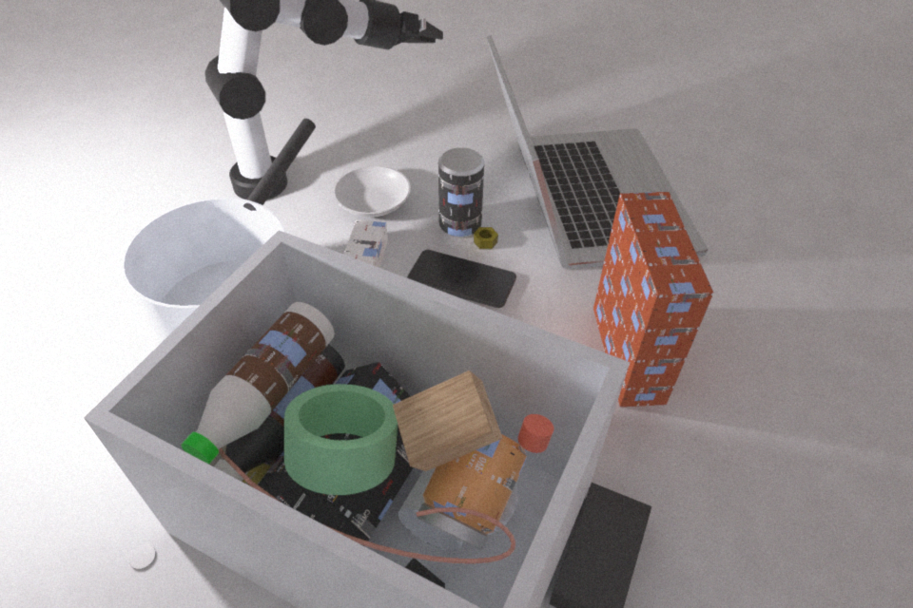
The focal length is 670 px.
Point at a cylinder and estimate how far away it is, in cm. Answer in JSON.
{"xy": [535, 433], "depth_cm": 60.8}
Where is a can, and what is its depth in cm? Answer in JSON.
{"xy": [460, 191], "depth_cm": 95.6}
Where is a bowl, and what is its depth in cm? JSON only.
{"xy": [372, 190], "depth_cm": 109.5}
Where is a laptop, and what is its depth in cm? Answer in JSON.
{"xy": [587, 181], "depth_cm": 110.0}
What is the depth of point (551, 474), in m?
0.754
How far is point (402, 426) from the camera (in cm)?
59.0
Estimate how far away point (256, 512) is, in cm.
49.6
